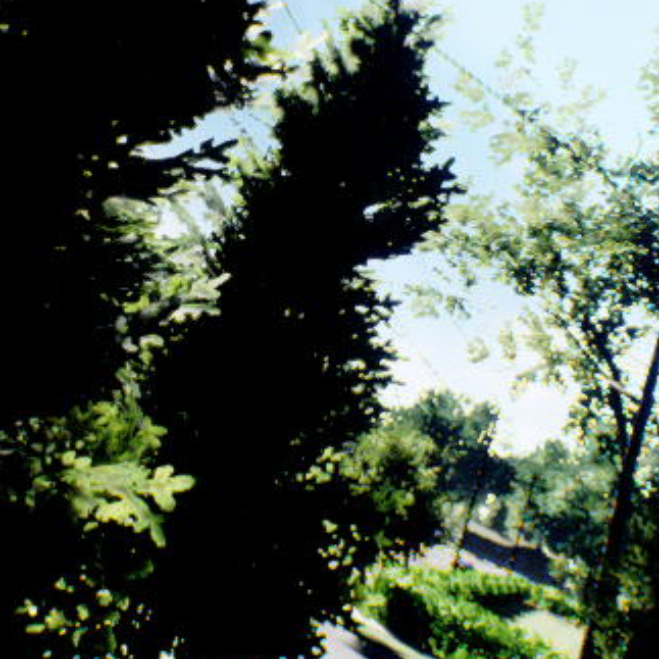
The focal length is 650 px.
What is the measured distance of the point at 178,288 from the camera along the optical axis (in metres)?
10.3

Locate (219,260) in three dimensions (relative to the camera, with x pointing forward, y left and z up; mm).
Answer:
(10230, 1813, 1175)

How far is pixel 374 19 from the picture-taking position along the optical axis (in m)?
11.2

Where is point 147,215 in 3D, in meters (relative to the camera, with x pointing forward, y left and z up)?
(6.32, 1.86, 1.19)

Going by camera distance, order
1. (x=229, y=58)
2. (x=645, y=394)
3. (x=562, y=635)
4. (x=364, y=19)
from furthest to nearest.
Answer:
(x=562, y=635)
(x=645, y=394)
(x=364, y=19)
(x=229, y=58)

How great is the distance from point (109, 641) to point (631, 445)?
83.2 feet

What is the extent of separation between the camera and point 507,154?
2546 cm

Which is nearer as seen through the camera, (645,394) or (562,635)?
(645,394)

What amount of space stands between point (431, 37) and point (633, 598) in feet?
52.3

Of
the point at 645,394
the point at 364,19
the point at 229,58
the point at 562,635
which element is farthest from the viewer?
the point at 562,635

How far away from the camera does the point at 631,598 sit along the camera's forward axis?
2015 centimetres

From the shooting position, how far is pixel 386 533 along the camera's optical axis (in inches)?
907

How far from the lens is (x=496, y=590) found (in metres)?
49.5

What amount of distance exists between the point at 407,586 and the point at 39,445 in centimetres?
2112

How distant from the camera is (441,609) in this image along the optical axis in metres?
24.9

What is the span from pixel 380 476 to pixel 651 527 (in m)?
7.62

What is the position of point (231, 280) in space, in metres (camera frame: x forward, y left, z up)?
(10.01, 1.58, 0.83)

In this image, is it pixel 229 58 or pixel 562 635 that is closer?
pixel 229 58

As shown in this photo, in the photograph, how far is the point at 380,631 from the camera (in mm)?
23840

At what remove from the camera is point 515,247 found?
1113 inches

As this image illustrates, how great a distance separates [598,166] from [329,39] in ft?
54.9

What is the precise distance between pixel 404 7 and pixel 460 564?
5948 centimetres
